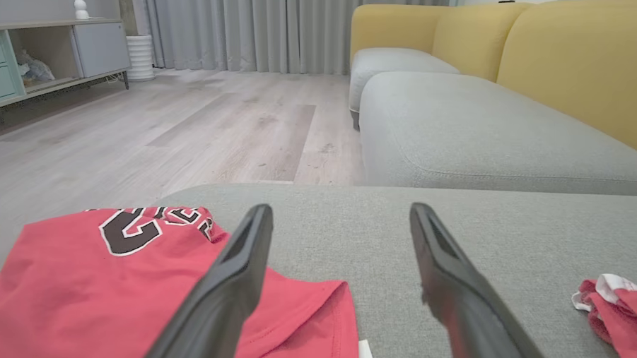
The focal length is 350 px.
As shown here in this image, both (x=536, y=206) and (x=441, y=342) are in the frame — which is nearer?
(x=441, y=342)

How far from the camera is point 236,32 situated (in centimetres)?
365.3

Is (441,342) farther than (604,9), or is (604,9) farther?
(604,9)

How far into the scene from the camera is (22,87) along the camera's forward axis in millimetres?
1867

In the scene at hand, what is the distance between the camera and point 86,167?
146.3 centimetres

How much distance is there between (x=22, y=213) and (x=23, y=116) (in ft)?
4.373

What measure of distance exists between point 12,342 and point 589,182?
0.797m

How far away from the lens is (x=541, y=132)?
2.383ft

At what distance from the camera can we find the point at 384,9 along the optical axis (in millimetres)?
2781

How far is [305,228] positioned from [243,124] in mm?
1740

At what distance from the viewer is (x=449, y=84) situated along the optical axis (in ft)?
4.110

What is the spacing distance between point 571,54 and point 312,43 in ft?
9.593

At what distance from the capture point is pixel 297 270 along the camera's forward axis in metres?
0.302

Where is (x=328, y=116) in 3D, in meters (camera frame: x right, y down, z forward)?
(0.067, -0.391, 2.179)

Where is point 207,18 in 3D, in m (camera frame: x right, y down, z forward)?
(-1.126, -1.648, 3.613)

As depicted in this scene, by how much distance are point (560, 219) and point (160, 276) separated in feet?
1.355

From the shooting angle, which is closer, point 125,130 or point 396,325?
point 396,325

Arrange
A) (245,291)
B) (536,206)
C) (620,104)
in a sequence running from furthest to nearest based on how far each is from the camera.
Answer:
1. (620,104)
2. (536,206)
3. (245,291)

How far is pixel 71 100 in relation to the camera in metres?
2.469

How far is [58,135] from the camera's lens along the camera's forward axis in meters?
1.801

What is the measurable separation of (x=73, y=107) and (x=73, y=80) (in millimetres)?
175

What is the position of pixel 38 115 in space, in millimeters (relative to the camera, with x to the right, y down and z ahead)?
(-1679, -382, 2132)

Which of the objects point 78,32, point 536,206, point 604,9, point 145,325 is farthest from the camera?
point 78,32
